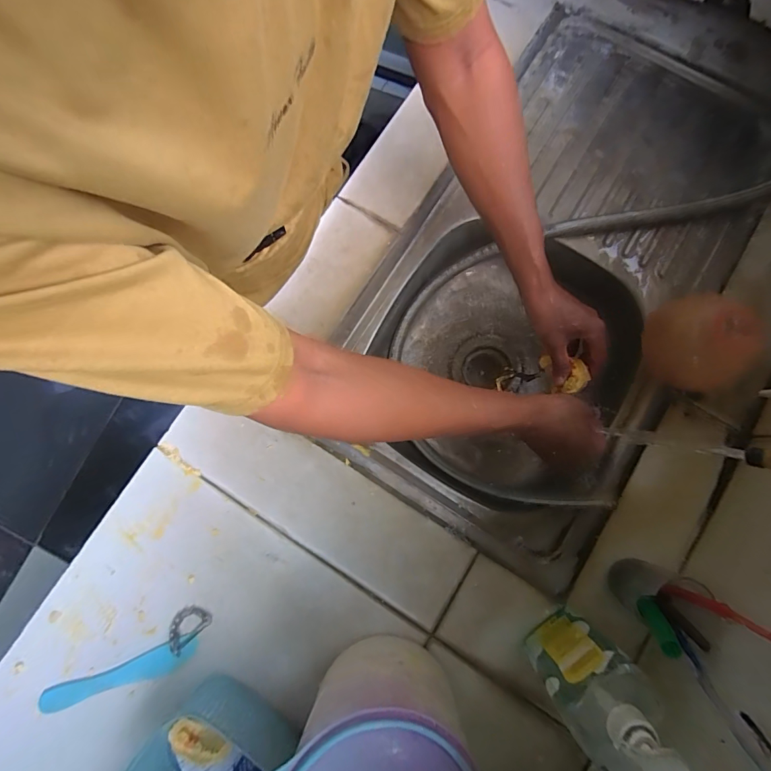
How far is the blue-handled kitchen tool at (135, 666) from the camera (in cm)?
44.5
